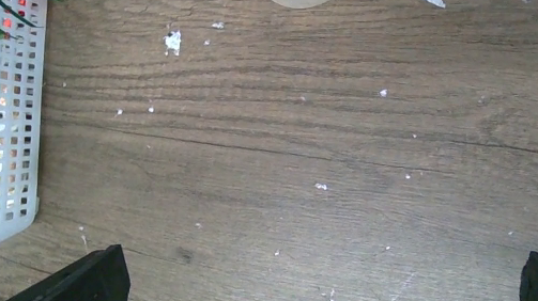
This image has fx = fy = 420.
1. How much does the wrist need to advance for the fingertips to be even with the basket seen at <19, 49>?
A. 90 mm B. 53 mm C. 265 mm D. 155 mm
C
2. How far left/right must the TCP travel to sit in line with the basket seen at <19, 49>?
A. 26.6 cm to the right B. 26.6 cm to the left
B
